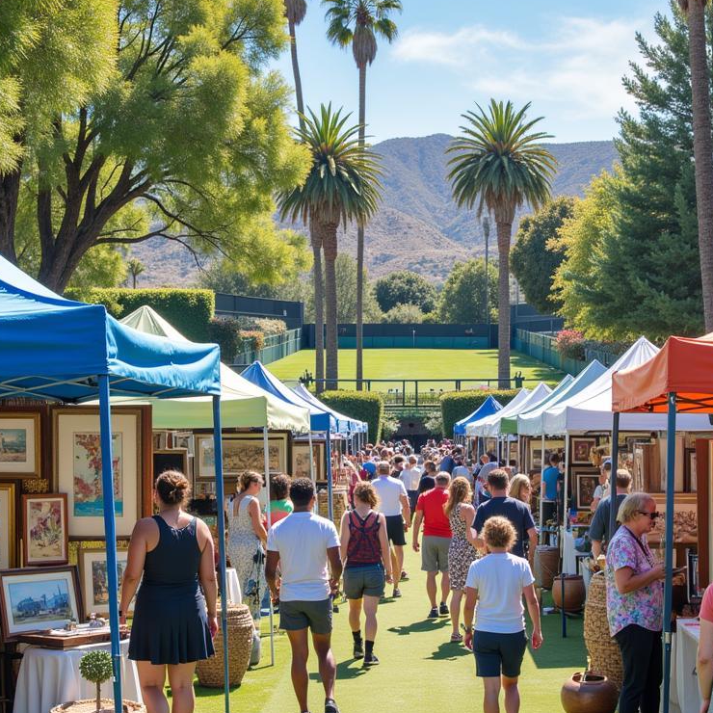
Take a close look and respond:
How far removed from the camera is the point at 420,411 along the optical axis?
62666mm

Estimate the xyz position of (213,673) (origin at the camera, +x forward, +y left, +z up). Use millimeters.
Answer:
(10860, 1300, -2889)

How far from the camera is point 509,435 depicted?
27.9 metres

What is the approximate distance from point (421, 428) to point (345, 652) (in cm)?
4807

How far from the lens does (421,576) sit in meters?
21.0

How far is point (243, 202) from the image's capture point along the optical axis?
26237mm

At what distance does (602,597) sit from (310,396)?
13.3 m

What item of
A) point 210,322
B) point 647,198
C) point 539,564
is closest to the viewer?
point 539,564

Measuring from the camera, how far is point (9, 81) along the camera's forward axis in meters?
13.0

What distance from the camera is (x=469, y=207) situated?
64.8m

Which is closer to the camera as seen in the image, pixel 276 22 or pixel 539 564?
pixel 539 564

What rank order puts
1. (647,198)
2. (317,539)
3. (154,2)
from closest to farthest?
(317,539)
(154,2)
(647,198)

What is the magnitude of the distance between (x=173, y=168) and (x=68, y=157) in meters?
2.04

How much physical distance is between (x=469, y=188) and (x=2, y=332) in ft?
169

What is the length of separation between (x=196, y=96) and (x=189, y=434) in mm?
8826

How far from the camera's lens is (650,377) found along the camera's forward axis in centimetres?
758

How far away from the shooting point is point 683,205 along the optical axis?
3359 centimetres

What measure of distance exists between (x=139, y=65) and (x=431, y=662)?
53.7 feet

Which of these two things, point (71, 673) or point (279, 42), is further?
point (279, 42)

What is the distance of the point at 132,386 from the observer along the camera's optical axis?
29.2 feet

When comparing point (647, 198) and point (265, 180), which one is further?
point (647, 198)

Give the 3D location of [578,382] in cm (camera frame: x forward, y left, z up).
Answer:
(1872, -351, -42)

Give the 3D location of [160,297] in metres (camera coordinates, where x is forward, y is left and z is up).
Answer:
(56.88, 9.28, 2.80)
